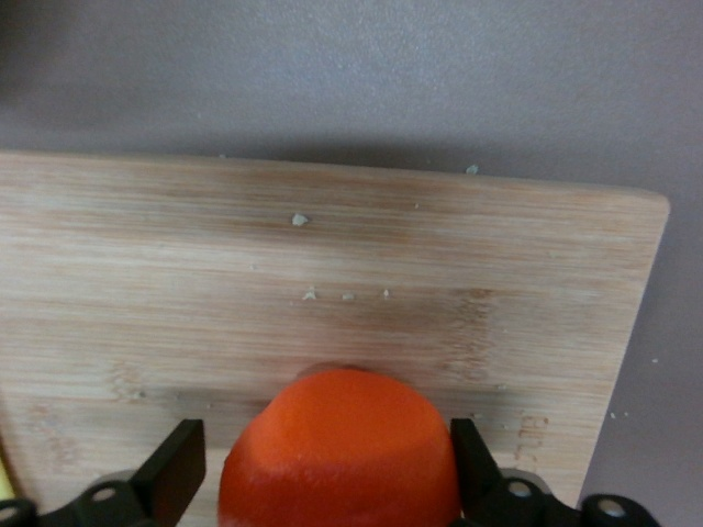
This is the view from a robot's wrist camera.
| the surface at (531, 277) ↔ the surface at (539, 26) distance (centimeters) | 7.5 |
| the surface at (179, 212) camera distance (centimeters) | 13.3 |
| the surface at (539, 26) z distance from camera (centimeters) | 12.5 |
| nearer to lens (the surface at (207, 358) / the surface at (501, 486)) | surface at (501, 486) |
